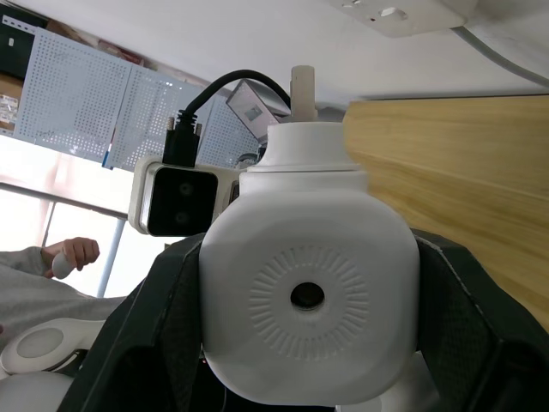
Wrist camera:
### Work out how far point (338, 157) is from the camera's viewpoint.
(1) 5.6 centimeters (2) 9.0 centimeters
(2)

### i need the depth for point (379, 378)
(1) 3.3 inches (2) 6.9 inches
(1)

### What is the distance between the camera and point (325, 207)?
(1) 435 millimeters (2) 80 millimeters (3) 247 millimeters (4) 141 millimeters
(2)

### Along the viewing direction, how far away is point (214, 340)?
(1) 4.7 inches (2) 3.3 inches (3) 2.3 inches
(2)

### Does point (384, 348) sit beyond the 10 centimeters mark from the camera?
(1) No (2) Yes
(1)

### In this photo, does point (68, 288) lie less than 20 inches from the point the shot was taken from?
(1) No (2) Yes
(1)

